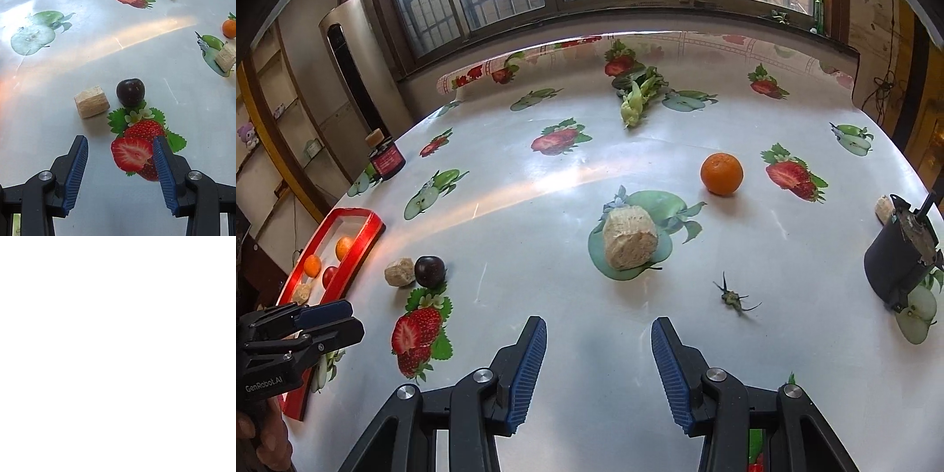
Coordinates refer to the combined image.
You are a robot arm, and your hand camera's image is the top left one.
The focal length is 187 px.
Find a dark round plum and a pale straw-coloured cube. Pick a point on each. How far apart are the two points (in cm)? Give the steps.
Dark round plum: at (130, 92), depth ≈ 17.2 cm
Pale straw-coloured cube: at (92, 102), depth ≈ 15.9 cm
Gap in the image plane ≈ 3.5 cm
Depth gap = 17.2 - 15.9 = 1.3 cm
Distance = sqrt(gap in the image plane^2 + depth gap^2) = sqrt(3.5^2 + 1.3^2) = 3.7 cm
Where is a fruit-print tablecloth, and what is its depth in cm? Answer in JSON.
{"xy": [99, 39], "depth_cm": 23.0}
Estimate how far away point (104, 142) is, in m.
0.163
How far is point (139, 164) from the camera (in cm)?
15.7
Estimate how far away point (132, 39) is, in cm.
24.0
